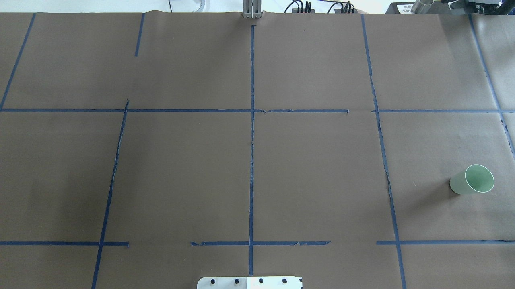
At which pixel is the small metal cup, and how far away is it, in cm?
(420, 7), 107.4 cm
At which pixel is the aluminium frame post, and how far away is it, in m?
(251, 9), 0.990 m
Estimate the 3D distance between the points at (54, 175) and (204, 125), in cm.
45.8
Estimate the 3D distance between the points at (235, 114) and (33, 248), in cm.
66.1
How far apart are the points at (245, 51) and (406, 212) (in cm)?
72.5
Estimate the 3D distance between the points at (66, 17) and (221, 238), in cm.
97.8
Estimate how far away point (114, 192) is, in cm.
79.9
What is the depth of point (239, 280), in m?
0.711
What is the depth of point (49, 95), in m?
0.910
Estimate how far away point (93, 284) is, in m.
0.713
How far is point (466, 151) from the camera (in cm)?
85.4
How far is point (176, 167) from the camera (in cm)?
82.9
